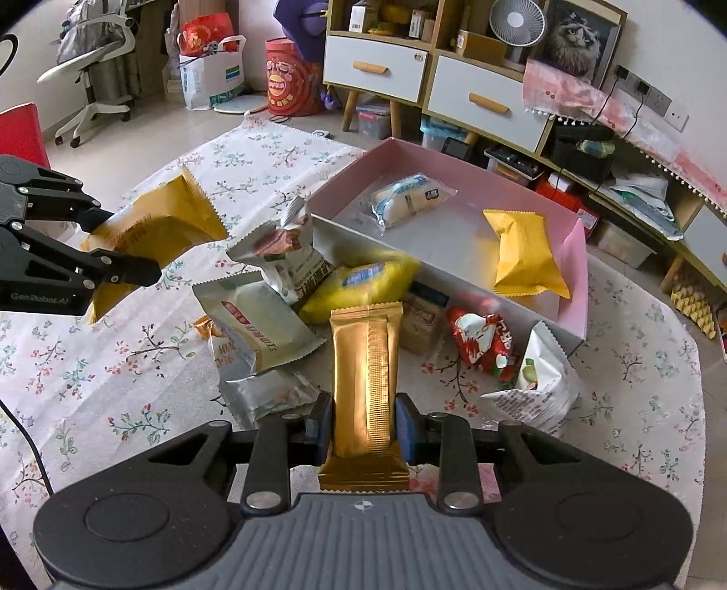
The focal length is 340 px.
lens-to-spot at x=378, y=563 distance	4 centimetres
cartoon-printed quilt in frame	no
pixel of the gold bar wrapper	x=365, y=363
